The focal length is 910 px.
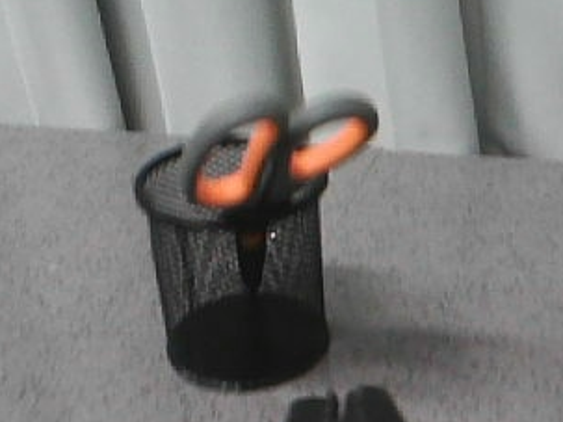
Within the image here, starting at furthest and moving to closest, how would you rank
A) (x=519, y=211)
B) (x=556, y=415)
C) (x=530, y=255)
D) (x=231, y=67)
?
(x=231, y=67), (x=519, y=211), (x=530, y=255), (x=556, y=415)

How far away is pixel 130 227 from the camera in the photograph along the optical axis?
23.43 inches

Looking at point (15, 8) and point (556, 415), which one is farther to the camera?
point (15, 8)

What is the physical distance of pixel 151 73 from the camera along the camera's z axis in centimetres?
74.0

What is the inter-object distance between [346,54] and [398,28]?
0.046 metres

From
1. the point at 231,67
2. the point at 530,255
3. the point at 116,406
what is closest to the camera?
the point at 116,406

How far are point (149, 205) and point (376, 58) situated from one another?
0.291 meters

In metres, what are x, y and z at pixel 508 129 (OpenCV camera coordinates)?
(0.171, -0.062, 0.677)

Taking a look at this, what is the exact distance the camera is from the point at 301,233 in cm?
41.8

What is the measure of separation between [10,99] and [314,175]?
0.489m

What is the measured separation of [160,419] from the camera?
424mm

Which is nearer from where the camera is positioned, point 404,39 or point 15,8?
point 404,39

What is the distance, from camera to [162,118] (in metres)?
0.751

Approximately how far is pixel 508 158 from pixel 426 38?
0.336 ft

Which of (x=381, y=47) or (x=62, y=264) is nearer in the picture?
(x=62, y=264)

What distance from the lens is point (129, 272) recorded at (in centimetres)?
54.6

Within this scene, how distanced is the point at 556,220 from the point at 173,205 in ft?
0.852

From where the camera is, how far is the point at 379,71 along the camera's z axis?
0.651m

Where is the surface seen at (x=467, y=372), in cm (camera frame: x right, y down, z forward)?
(8.9, 7.8, 43.2)

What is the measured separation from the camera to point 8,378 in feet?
1.520

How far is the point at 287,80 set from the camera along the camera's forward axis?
2.333 feet

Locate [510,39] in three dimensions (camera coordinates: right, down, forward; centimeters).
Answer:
(16.4, -12.2, 64.3)

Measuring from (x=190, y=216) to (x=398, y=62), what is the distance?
0.296 meters
